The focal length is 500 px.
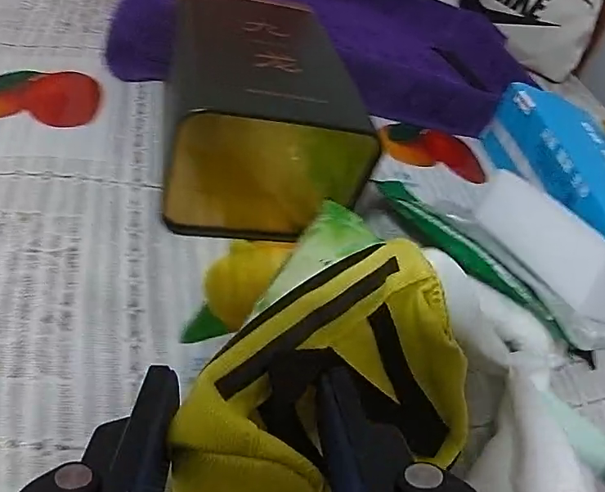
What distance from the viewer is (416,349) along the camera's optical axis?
14.7cm

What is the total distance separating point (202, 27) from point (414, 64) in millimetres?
253

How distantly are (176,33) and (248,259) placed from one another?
0.106 meters

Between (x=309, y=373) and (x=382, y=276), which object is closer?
(x=309, y=373)

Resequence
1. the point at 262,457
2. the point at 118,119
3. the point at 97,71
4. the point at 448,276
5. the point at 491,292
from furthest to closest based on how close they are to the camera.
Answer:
the point at 97,71, the point at 118,119, the point at 491,292, the point at 448,276, the point at 262,457

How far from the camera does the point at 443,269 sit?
6.75 inches

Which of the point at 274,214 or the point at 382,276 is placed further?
the point at 274,214

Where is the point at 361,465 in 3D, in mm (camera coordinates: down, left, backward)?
(39, -11, -83)

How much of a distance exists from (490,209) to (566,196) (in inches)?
3.03

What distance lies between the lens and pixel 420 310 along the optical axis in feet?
0.489

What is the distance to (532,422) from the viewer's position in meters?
0.153

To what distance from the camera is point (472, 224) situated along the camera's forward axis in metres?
0.234

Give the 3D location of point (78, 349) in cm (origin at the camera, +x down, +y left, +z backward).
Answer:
(3.4, 7.4, -15.2)

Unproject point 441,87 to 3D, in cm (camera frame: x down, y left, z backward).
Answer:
(-10.4, -9.3, -31.1)

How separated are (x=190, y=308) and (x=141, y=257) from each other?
29mm

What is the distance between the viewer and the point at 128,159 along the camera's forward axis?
22.1 cm

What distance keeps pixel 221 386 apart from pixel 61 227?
0.119 m

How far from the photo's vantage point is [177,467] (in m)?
0.100

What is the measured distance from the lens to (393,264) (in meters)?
0.153

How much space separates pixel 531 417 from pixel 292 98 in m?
0.142

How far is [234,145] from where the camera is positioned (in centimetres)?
17.4

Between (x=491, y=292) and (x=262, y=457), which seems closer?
(x=262, y=457)

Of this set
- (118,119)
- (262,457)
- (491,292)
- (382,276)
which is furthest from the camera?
(118,119)
